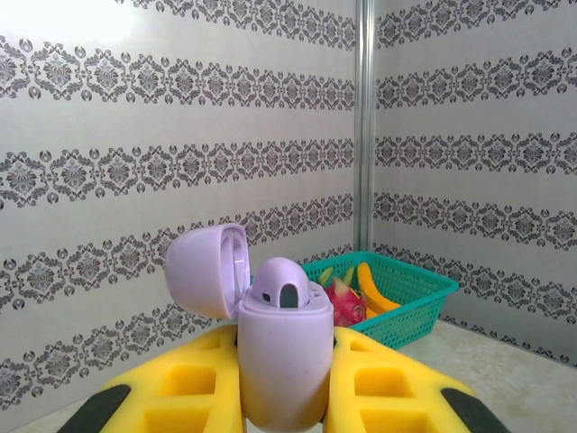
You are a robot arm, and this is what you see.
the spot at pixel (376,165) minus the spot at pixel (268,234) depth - 13.8 cm
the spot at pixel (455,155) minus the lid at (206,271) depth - 65.3 cm
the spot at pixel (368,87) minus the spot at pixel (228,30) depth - 22.1 cm
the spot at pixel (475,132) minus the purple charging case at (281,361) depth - 62.3 cm
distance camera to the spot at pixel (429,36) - 72.6 cm
